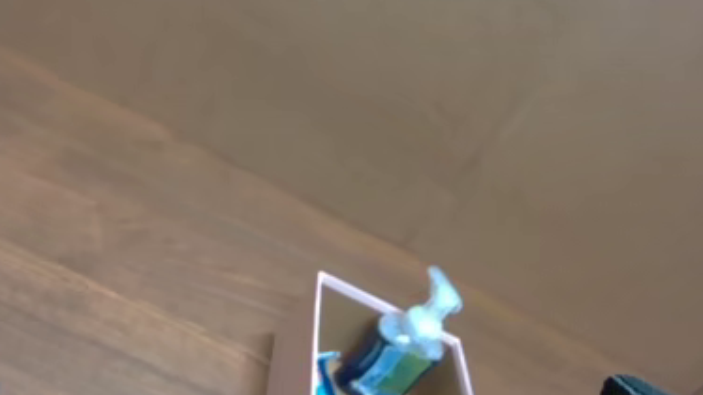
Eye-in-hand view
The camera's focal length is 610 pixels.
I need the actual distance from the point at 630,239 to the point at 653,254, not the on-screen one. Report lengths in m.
0.053 meters

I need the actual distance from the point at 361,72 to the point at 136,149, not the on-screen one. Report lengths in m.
0.340 meters

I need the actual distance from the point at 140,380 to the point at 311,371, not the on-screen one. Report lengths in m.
0.160 meters

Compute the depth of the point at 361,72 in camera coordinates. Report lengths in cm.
88.6 centimeters

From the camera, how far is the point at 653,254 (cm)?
107.1 centimeters

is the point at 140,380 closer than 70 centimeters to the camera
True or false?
true

